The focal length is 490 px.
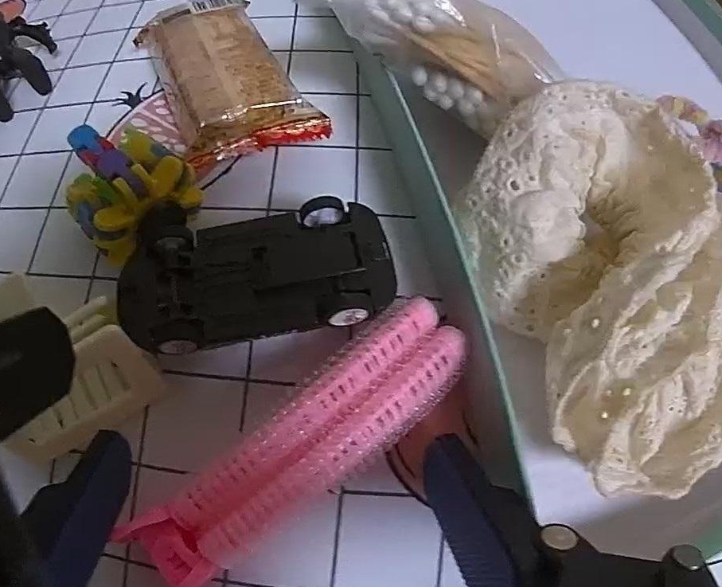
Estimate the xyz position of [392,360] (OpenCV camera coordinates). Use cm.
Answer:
(0.8, 1.6, 11.8)

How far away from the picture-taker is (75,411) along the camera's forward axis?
11.5 cm

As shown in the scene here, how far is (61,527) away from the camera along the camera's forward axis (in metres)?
0.067

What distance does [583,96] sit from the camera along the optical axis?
119 millimetres

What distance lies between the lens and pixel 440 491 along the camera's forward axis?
104 mm

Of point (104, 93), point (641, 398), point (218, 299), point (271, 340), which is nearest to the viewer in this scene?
point (641, 398)

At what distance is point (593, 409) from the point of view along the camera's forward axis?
0.350 ft

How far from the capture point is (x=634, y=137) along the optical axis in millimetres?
127

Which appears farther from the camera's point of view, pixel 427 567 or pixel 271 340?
pixel 271 340

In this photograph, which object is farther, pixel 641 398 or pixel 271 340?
pixel 271 340

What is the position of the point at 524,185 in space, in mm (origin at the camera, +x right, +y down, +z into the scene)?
(41, -26, 115)

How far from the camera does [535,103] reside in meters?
0.115

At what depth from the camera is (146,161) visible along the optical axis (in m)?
0.132

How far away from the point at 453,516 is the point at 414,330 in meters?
0.046

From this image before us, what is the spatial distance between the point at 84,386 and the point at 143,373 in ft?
0.056

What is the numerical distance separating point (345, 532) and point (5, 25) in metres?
0.282

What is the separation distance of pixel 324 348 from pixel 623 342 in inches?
3.26

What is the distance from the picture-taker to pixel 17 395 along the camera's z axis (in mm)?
63

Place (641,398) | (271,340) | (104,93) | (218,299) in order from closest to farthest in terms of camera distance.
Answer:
(641,398) < (218,299) < (271,340) < (104,93)

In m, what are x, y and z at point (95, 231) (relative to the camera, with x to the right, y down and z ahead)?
(-0.074, -0.018, 0.122)

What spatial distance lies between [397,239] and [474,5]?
0.079 metres

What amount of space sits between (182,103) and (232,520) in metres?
0.138

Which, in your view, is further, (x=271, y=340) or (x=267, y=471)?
(x=271, y=340)
